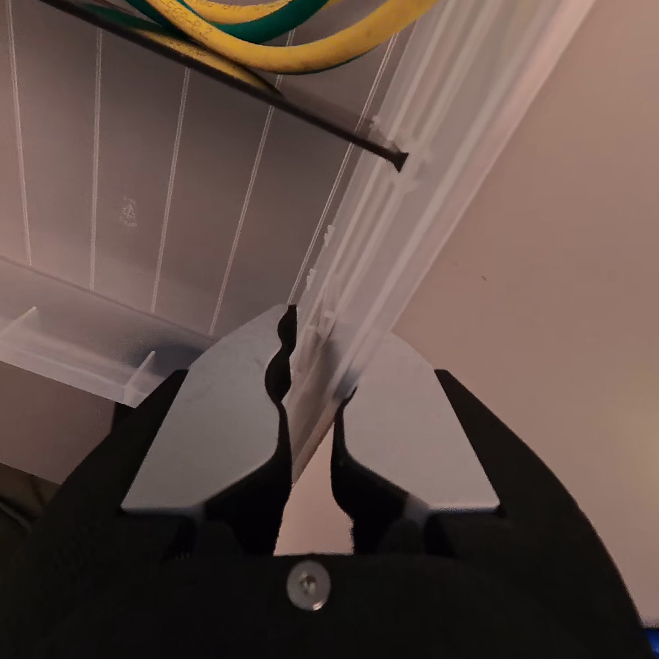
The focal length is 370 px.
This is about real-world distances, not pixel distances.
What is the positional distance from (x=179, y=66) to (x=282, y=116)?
43 millimetres

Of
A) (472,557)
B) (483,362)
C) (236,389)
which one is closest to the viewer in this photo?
(472,557)

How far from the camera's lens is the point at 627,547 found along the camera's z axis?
27.4 centimetres

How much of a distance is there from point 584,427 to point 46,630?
251 millimetres

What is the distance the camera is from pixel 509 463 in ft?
0.24

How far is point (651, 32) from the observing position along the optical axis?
12.4 centimetres

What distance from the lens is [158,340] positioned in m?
0.20

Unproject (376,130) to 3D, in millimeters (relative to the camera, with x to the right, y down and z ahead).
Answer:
(17, -73, 136)

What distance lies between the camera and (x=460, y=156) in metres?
0.07

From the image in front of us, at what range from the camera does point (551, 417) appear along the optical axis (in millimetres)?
216

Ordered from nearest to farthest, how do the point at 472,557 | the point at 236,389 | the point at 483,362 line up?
the point at 472,557, the point at 236,389, the point at 483,362

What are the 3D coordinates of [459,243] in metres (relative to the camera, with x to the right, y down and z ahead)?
(0.058, -0.038, 0.168)

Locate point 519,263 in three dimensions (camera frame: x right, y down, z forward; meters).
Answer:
(0.086, -0.030, 0.171)

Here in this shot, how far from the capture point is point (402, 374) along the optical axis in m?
0.10

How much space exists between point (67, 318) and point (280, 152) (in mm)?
141

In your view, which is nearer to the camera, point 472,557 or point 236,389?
point 472,557

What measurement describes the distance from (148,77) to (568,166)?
169 millimetres

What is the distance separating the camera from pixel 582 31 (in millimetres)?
125

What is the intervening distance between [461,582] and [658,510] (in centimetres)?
28.9

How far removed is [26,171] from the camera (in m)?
0.17

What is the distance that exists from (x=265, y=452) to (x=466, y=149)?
6.9cm
